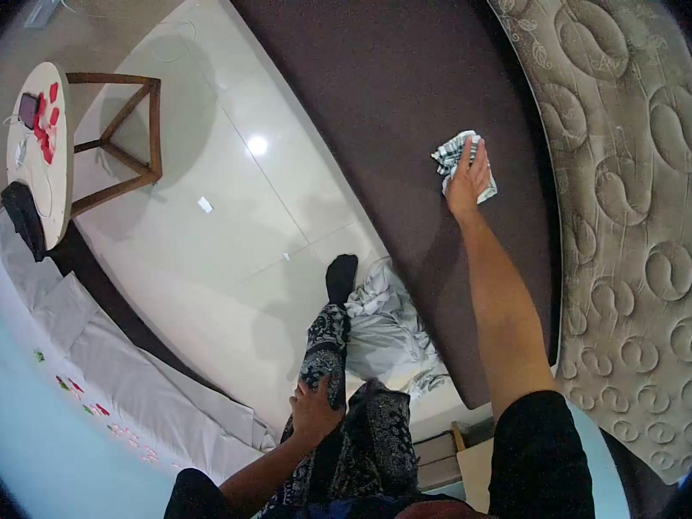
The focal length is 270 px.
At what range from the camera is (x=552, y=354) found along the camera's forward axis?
812mm

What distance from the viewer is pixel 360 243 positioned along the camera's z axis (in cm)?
89.9

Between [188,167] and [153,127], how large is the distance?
0.217 m

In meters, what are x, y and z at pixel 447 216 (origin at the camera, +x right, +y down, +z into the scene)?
(0.223, -0.093, 0.549)

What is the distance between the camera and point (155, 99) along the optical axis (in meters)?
0.617

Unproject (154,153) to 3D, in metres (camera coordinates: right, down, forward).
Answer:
(-0.676, -0.374, 0.702)

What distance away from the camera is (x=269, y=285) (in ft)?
3.220

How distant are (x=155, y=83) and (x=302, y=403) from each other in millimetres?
1082

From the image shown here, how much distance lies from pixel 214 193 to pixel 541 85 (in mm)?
970

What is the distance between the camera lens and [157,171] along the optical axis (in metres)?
0.737

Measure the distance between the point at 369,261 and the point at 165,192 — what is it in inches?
31.41

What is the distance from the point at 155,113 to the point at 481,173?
101.5 cm

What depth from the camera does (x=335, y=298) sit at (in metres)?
0.985

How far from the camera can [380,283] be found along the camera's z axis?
878 millimetres

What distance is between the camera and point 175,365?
112.0 centimetres

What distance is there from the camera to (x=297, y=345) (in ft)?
3.754

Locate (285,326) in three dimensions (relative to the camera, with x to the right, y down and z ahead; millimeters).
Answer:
(-257, 284, 1078)

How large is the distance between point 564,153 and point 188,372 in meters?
1.765
